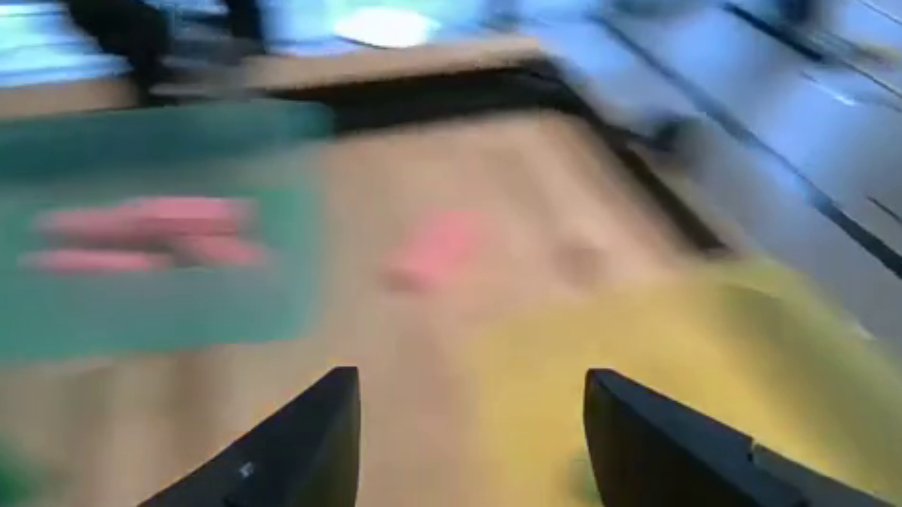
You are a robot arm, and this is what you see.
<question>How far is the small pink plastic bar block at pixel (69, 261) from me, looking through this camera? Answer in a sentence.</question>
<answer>Its depth is about 41.1cm.</answer>
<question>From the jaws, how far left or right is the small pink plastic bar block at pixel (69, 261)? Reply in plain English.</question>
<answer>Roughly 25.2cm to the left for the small pink plastic bar block at pixel (69, 261).</answer>
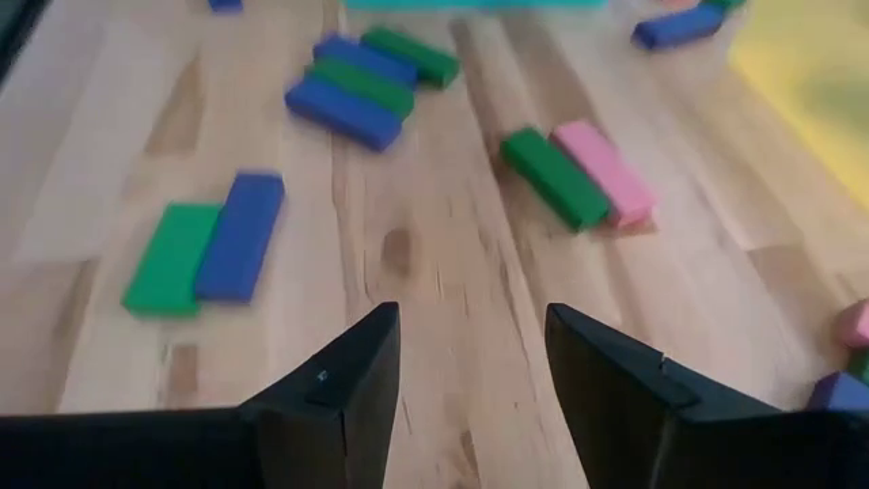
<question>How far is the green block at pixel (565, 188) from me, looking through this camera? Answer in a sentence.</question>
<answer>Its depth is about 25.2cm.</answer>
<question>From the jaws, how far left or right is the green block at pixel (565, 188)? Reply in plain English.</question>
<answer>Roughly 5.9cm to the right for the green block at pixel (565, 188).</answer>
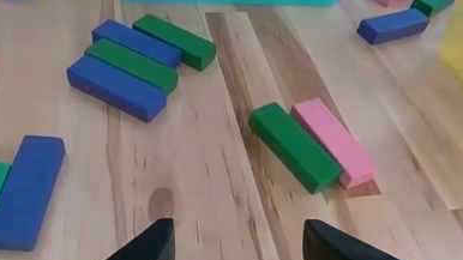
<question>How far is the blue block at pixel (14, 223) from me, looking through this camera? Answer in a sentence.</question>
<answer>Its depth is about 21.5cm.</answer>
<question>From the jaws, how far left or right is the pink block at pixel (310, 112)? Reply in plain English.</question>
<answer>Roughly 6.3cm to the right for the pink block at pixel (310, 112).</answer>
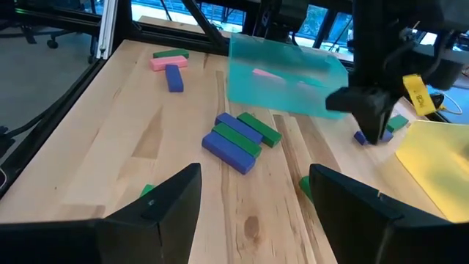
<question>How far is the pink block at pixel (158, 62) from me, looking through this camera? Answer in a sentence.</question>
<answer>Its depth is about 46.7cm.</answer>
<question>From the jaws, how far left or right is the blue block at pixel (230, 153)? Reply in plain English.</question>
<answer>Roughly 2.2cm to the left for the blue block at pixel (230, 153).</answer>
